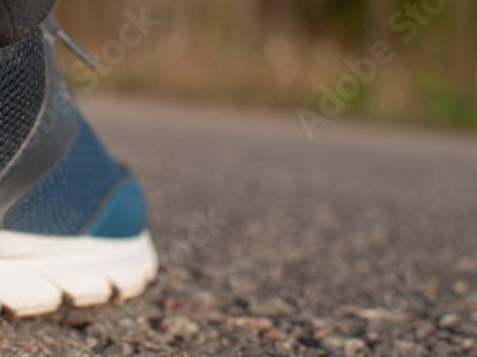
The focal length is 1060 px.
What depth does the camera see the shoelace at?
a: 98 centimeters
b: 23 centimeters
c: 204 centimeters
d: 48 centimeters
d
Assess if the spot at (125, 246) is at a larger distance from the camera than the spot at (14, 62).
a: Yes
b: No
a
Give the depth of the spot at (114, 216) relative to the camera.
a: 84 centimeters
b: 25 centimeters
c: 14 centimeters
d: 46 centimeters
d
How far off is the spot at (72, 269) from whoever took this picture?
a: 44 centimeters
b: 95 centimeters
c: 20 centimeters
a
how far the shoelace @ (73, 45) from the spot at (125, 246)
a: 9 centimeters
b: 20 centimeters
a
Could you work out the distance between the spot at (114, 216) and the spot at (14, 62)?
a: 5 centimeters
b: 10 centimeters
b
